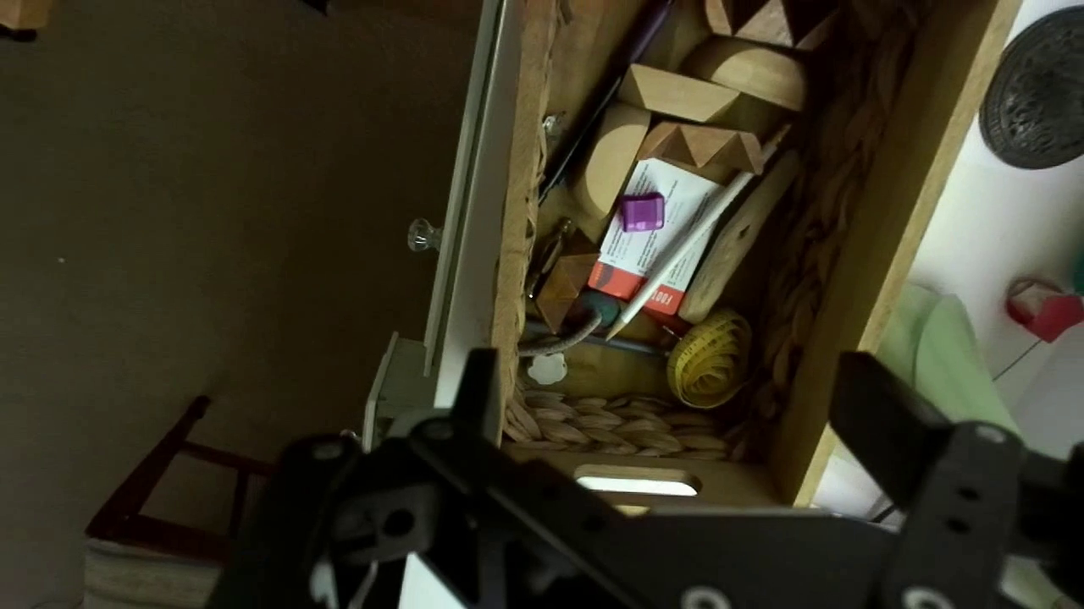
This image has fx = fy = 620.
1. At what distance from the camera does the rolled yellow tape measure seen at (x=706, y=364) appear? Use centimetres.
42.0
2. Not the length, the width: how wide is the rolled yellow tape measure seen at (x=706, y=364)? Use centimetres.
7.0
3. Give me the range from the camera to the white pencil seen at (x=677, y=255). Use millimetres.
398
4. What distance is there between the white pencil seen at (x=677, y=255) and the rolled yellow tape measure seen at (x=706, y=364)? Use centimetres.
7.9
